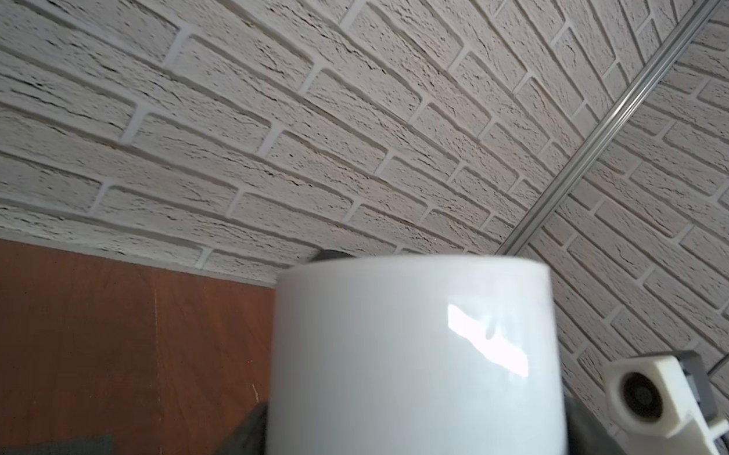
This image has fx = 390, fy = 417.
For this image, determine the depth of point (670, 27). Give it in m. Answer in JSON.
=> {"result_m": 0.708}
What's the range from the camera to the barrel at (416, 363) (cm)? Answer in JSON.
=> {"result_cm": 6.7}
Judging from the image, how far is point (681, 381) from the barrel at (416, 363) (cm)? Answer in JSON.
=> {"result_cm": 20.9}
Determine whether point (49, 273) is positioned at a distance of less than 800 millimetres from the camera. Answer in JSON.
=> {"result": true}
